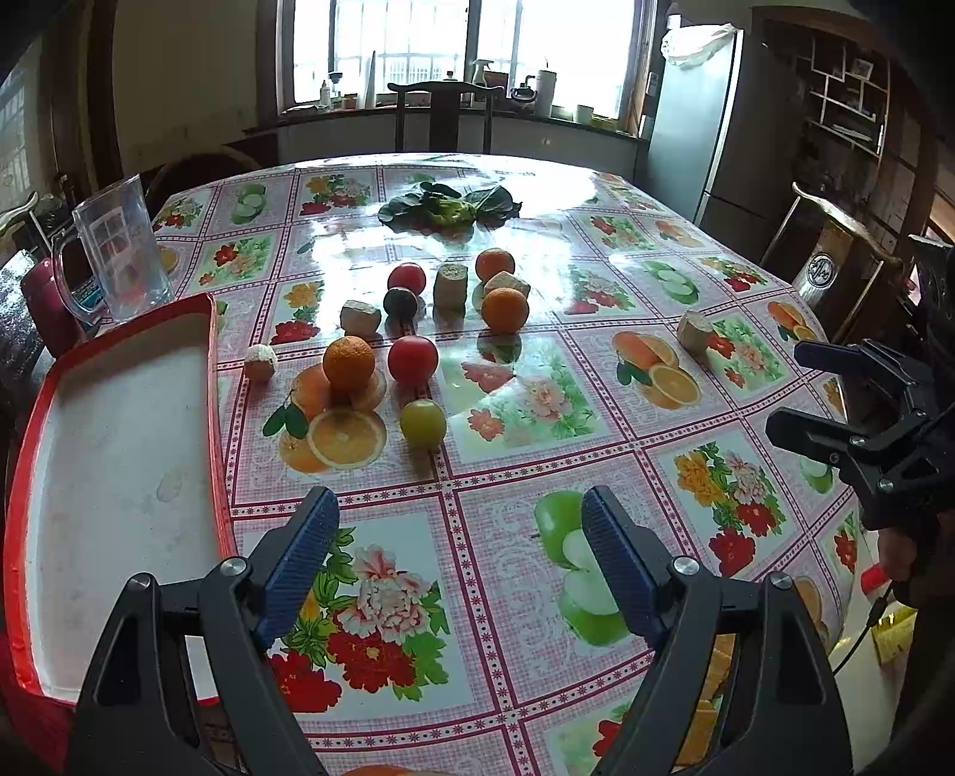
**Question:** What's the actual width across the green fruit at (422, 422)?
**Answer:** 25 mm or so.

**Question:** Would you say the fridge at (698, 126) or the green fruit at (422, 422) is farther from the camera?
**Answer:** The fridge, I'd say.

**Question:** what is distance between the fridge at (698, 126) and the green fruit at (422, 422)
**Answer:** ~1733 mm

